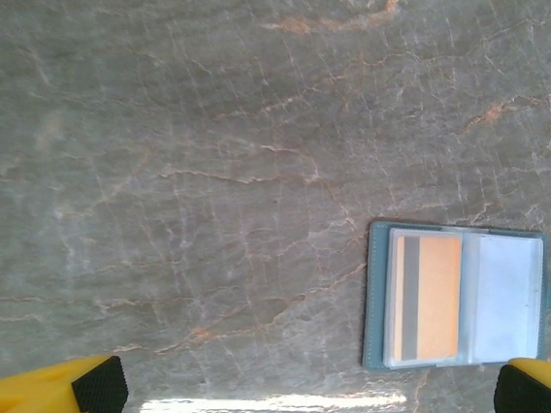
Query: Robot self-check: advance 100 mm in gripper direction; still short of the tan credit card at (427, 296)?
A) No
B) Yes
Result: B
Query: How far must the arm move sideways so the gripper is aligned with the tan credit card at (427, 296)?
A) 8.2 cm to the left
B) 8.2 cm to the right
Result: B
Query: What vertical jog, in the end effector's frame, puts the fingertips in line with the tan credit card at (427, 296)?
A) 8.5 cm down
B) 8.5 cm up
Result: A
